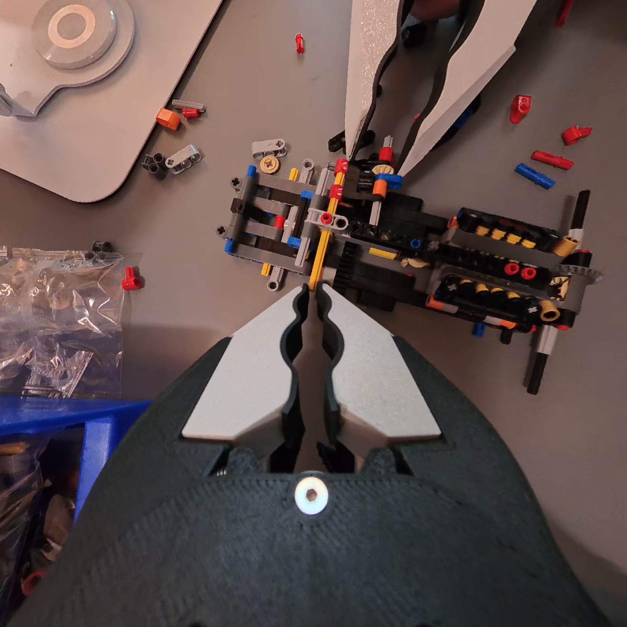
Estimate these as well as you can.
<question>Checking: how far is the grey bench at (237, 85) from my camera right now (inches)?</question>
<answer>Approx. 7.5 in</answer>
<question>how far the yellow rod at (325, 237) from pixel (190, 81)
Answer in inches.</question>
<answer>Approx. 6.6 in</answer>
<question>Assess if the lego model at (401, 244) is at a larger distance from the camera than pixel (190, 81). (yes/no)</question>
<answer>No</answer>
<question>Pixel (36, 378) to the lego model at (401, 244), how far (inches)?</question>
<answer>Approx. 9.5 in</answer>
<question>Find which of pixel (230, 44) and the yellow rod at (325, 237) lies farther from the camera.</question>
<answer>Pixel (230, 44)</answer>
